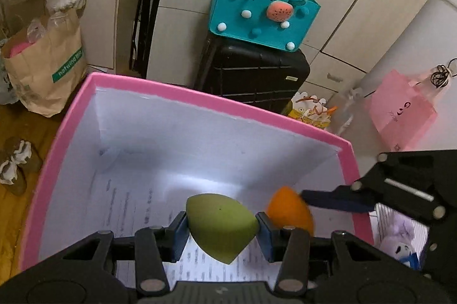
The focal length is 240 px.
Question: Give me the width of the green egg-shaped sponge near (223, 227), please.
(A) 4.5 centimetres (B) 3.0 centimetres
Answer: A

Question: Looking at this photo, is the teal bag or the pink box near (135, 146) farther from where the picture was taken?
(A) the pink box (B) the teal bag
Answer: B

